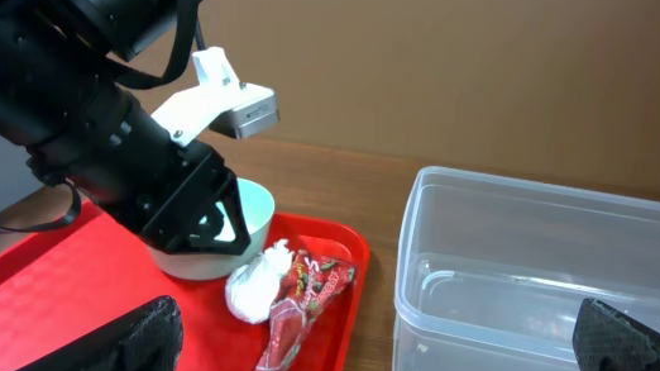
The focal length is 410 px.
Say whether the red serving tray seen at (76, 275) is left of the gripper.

Yes

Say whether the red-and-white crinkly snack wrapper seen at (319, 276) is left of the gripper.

Yes

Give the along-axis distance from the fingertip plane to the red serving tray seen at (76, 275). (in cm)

20.5

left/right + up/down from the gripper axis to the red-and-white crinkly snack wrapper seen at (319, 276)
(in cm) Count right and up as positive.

[-5.3, -16.4]

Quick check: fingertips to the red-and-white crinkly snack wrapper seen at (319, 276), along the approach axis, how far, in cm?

21.3

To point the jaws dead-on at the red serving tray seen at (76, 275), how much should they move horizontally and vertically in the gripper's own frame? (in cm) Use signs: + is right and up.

[-26.0, -15.8]

